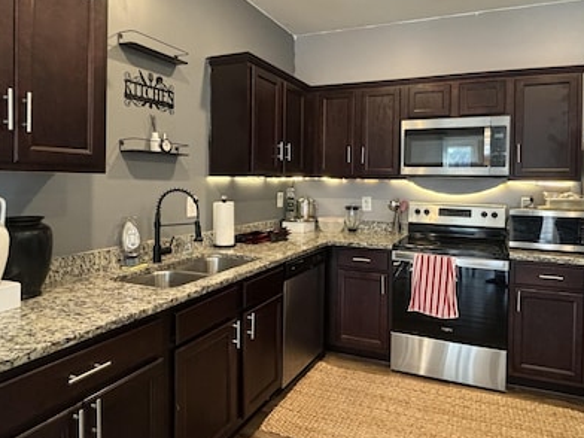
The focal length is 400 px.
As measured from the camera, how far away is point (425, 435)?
2.28 meters

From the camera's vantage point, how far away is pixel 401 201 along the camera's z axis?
356 centimetres

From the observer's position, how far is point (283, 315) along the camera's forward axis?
266 centimetres

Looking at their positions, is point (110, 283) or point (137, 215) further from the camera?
point (137, 215)

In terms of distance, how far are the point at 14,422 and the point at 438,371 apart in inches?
97.5

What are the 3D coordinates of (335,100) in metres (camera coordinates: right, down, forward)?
(0.42, -1.09, 3.51)

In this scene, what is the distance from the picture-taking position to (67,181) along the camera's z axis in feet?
6.86

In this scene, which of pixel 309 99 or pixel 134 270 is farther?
pixel 309 99

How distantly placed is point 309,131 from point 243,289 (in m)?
1.85

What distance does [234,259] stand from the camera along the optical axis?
2.64m

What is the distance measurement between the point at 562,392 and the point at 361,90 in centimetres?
274

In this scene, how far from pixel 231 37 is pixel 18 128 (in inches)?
77.4

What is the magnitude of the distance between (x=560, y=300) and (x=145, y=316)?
97.4 inches

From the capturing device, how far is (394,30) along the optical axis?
3.56 m

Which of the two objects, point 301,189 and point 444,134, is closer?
point 444,134

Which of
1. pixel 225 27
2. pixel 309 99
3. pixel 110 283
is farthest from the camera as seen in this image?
pixel 309 99

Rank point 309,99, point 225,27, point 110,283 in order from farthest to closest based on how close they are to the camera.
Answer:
point 309,99 > point 225,27 > point 110,283

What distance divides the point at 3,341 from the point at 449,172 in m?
2.81

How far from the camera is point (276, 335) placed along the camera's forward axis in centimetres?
259

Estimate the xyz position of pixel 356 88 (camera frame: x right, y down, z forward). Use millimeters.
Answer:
(594, -1171, 3396)

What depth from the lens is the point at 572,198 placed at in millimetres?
2612

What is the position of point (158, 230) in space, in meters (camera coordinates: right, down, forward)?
(-0.75, 0.05, 2.45)

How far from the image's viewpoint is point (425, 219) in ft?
10.7
